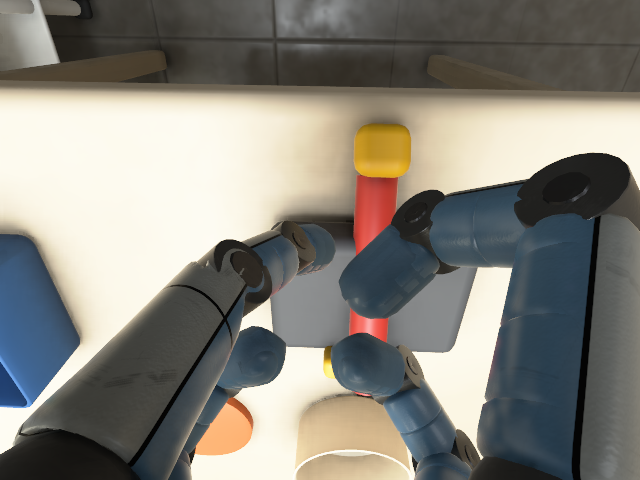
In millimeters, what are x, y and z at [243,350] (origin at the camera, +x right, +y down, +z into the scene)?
(-23, 34, 108)

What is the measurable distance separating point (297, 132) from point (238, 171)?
0.156ft

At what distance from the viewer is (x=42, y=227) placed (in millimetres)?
263

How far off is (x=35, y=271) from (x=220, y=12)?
2.742 ft

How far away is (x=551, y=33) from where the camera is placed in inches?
34.03

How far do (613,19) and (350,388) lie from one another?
1158 millimetres

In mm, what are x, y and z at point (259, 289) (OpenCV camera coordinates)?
(-14, 11, 82)

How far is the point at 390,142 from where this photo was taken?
0.191 metres

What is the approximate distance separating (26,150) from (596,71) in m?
1.179

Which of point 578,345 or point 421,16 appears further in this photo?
point 421,16

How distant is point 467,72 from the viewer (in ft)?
2.074

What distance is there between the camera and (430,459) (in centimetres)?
11.4

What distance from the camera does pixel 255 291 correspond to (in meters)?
0.081

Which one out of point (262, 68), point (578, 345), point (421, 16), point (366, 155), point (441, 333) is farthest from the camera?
point (262, 68)

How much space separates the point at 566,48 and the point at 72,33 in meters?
1.244

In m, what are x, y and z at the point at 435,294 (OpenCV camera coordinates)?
(0.077, 0.036, 0.237)

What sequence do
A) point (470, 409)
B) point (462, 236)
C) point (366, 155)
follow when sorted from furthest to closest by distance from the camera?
point (470, 409) → point (366, 155) → point (462, 236)

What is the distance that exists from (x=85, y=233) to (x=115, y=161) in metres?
0.069

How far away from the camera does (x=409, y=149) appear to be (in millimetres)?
194

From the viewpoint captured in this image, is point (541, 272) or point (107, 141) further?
point (107, 141)

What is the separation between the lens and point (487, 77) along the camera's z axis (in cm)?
55.1

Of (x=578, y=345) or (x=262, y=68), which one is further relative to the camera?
(x=262, y=68)

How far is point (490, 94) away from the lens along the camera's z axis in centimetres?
21.8
